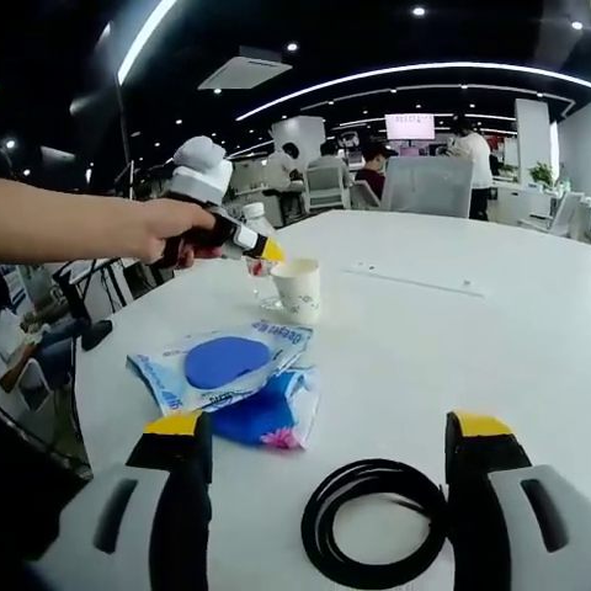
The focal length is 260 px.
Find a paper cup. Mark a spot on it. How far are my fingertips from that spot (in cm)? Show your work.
Where the fingertips would meet: pixel (343, 407), depth ≈ 12.8 cm
Paper cup: pixel (296, 277), depth ≈ 35.7 cm
Forward = object depth - fingertip depth = 35.7 - 12.8 = 22.9 cm
Right of the fingertips ≈ -4.7 cm
Down from the fingertips ≈ -8.7 cm
Total distance = sqrt(forward^2 + right^2 + down^2) = sqrt(22.9^2 + (-4.7)^2 + (-8.7)^2) = 24.9 cm
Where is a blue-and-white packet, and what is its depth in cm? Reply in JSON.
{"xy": [159, 366], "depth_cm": 23.8}
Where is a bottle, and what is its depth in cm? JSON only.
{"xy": [257, 267], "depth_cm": 40.8}
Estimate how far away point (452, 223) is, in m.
0.827
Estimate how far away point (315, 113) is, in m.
4.814
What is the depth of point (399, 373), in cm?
28.4
